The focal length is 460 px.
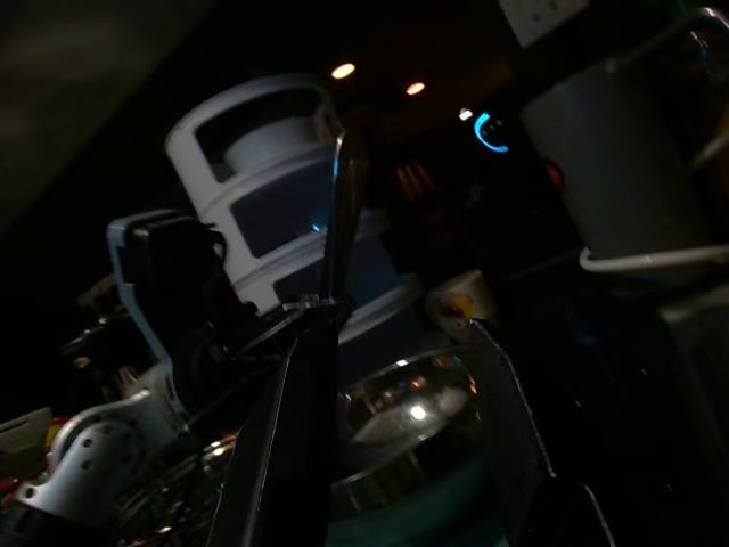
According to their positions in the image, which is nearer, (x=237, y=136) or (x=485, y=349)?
(x=485, y=349)

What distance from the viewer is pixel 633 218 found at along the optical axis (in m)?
0.475

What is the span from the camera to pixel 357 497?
0.713ft

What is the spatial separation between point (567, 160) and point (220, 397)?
427 mm

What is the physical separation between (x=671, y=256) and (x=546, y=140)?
177 mm

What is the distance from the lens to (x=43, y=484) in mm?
266

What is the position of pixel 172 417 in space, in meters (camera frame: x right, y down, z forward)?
(-0.125, 0.103, 0.298)

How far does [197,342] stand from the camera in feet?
0.951

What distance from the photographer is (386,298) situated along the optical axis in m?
0.569

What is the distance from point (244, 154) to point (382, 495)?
483 mm

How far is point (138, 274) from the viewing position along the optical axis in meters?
0.280

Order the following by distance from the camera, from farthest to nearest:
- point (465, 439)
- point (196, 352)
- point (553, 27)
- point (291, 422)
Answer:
point (553, 27) > point (196, 352) > point (465, 439) > point (291, 422)

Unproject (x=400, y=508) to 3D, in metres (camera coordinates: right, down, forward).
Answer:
(0.018, 0.119, 0.217)

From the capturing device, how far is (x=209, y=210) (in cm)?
57.6

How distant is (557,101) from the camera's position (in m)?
0.485

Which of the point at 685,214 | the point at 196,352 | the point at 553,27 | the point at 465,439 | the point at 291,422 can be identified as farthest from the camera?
the point at 553,27

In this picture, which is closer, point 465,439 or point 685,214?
point 465,439

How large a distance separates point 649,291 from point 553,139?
0.195 metres

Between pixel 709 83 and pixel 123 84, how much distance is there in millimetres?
930

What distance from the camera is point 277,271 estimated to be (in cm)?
56.3

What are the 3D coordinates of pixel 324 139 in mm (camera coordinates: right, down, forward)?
(-51, -158, 595)

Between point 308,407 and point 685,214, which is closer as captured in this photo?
point 308,407

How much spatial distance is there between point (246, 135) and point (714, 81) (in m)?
0.532
